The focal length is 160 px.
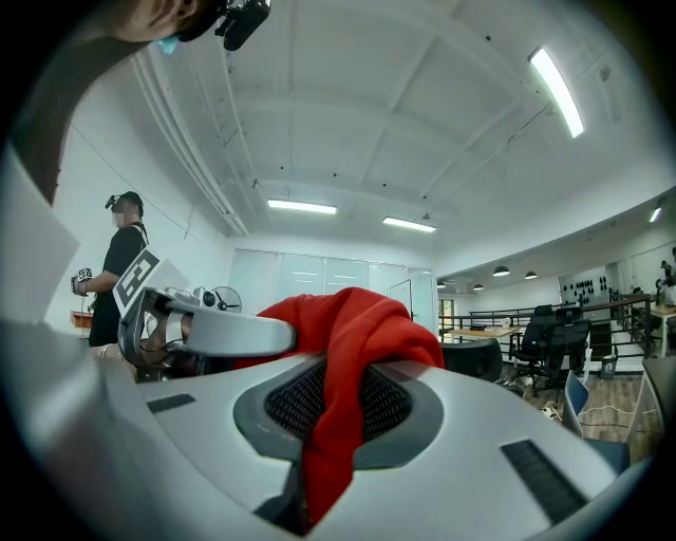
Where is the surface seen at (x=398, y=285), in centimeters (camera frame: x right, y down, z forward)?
(128.3, 33.6, 334.9)

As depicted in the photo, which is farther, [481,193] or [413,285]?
[413,285]

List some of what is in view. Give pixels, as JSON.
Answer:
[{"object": "cloth", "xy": [358, 327]}]

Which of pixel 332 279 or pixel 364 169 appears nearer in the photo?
pixel 364 169

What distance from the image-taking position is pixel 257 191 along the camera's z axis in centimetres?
323.5

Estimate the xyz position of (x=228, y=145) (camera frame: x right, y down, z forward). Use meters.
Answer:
(-2.108, -2.373, 2.176)

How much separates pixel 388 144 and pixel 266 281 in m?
3.803

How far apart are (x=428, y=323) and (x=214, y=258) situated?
5971 mm

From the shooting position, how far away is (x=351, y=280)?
401.9 cm

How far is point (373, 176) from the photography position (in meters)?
3.086

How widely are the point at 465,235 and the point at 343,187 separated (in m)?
3.385

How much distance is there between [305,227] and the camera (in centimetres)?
405.0

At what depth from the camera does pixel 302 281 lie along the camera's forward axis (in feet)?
12.323

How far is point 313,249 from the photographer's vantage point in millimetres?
3977

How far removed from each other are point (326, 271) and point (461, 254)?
3.629 m

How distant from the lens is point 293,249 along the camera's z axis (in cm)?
387.1

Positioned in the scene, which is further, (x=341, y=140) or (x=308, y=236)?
(x=308, y=236)

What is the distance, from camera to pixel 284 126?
6.651ft
